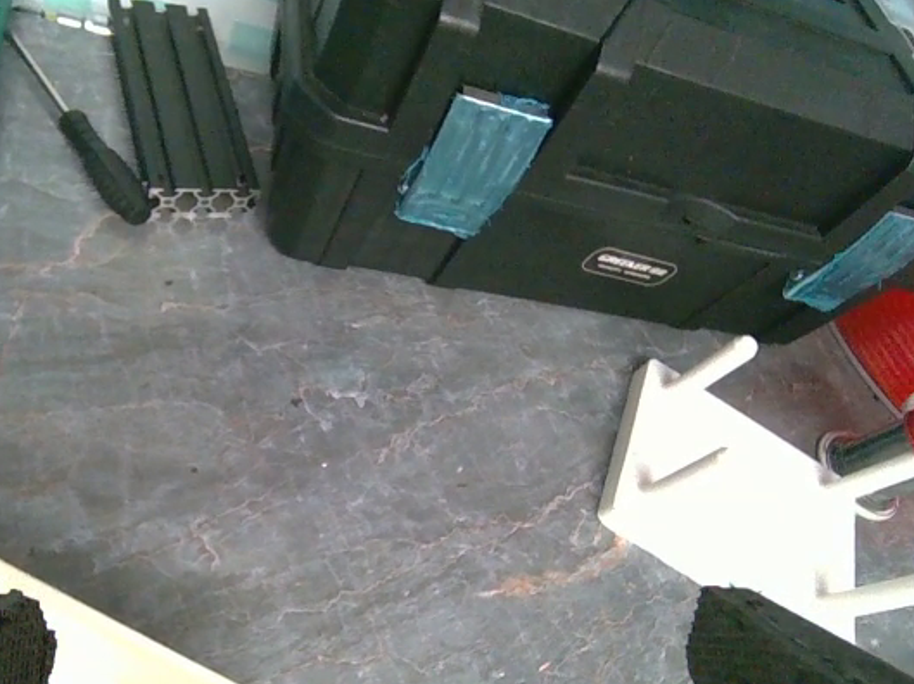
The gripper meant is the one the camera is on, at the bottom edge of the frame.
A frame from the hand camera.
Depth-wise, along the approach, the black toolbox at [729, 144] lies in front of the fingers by 27.1 centimetres.
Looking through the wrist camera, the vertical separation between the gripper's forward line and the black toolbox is 5.3 centimetres up.
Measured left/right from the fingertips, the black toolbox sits 16.5 centimetres right.
